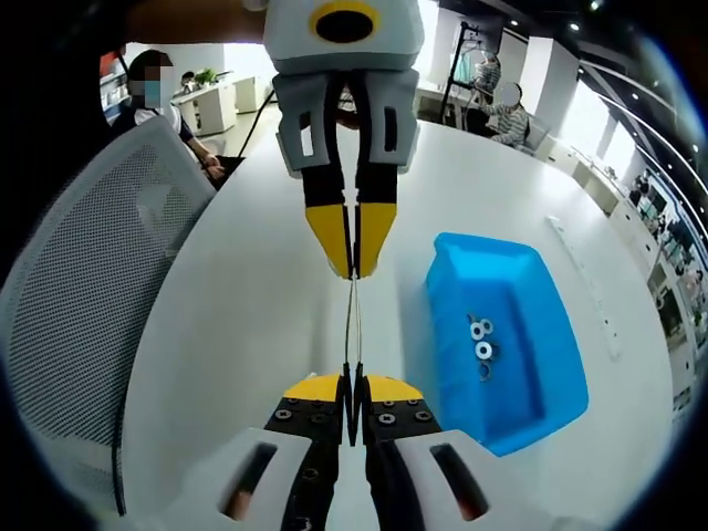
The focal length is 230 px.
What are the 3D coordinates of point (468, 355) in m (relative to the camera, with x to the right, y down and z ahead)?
(0.066, 0.050, 0.120)

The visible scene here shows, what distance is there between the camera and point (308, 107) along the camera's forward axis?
0.341ft

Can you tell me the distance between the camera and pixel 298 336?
0.170 metres

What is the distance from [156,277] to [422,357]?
11.46 inches

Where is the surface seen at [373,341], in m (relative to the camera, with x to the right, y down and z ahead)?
(0.014, 0.054, 0.174)

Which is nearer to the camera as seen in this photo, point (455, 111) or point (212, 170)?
point (212, 170)

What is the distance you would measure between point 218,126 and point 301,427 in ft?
11.932

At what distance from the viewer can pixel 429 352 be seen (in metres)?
0.170

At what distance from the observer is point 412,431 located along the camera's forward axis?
6.1 cm

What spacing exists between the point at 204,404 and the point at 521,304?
29.6 centimetres

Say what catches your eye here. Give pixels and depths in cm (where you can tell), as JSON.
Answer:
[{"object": "container", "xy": [531, 408], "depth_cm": 13.3}, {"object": "tweezers", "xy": [353, 320]}]

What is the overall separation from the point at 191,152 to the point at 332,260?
101.4 centimetres

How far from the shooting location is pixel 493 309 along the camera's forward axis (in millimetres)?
197

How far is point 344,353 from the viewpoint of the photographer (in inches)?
6.52

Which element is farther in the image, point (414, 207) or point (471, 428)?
point (414, 207)

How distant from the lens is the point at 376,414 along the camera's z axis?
74mm

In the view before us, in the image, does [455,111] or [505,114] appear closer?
[505,114]

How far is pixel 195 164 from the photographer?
247 mm
